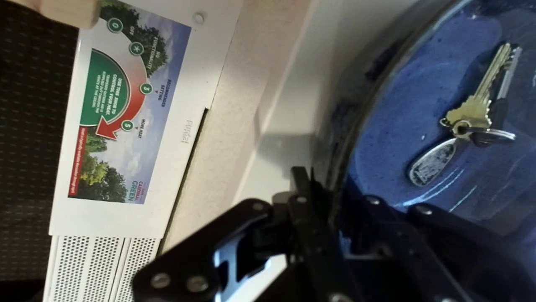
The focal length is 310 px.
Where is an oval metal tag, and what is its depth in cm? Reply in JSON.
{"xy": [433, 163], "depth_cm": 18.3}
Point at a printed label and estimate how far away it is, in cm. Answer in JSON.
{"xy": [126, 105], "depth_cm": 30.1}
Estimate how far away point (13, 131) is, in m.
0.843
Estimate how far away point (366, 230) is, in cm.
11.3
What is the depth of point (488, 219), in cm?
19.5
